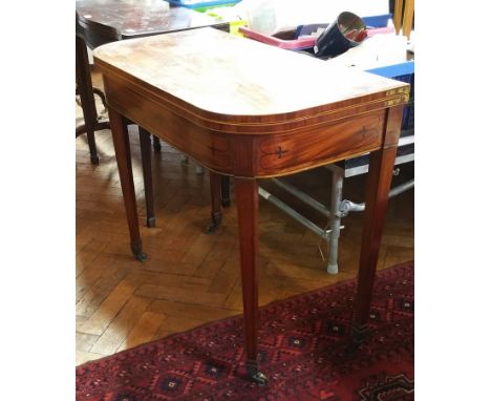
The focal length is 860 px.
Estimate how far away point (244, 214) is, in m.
2.234
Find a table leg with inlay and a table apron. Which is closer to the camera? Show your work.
Table leg with inlay: at (375, 219), depth ≈ 240.4 cm
Table apron: at (251, 145), depth ≈ 210.9 cm
Comparison: 210.9 < 240.4
Answer: table apron
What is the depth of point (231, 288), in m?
2.941
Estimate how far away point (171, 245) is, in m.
3.236
